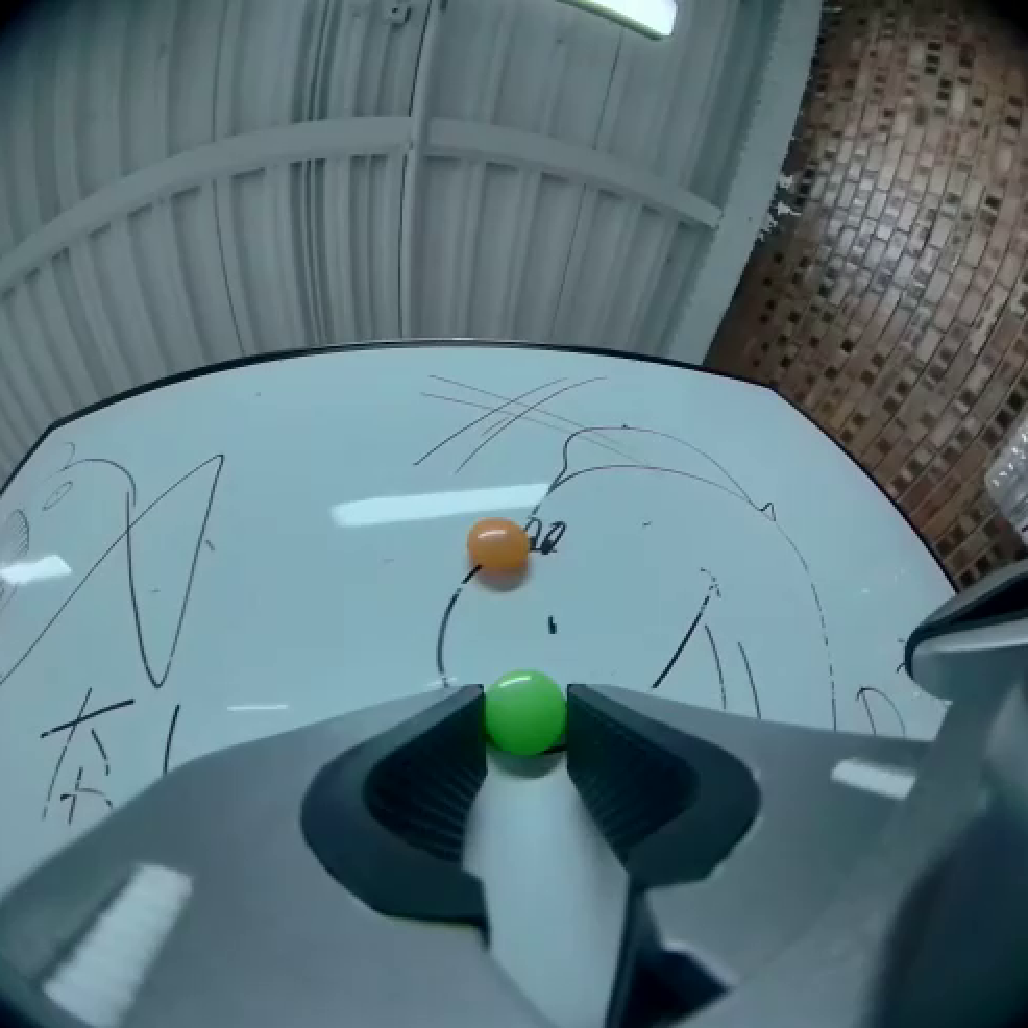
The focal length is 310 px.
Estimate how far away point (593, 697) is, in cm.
9.9
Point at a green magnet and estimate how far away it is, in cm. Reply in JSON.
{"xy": [526, 714], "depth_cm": 11.0}
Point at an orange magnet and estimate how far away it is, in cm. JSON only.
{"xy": [495, 547], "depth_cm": 14.2}
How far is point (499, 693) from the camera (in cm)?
11.3
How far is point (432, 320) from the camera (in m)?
1.243
